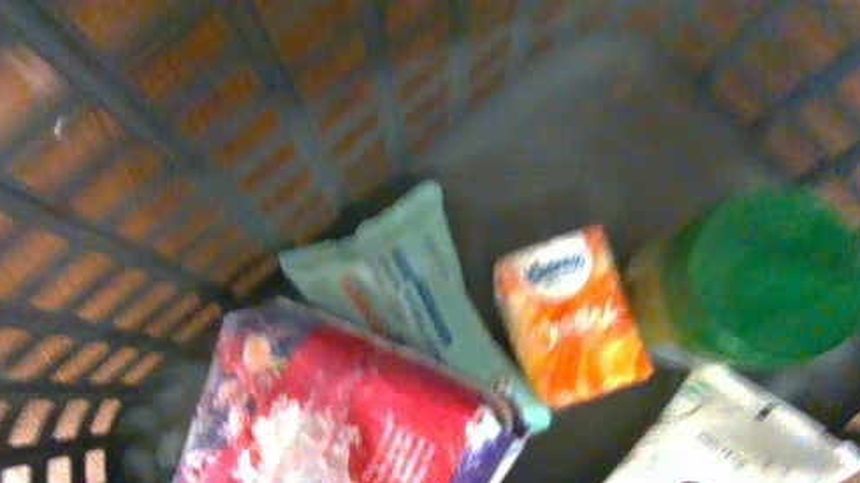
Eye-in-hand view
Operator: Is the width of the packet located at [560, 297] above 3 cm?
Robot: yes
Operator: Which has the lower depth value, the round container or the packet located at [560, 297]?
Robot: the round container
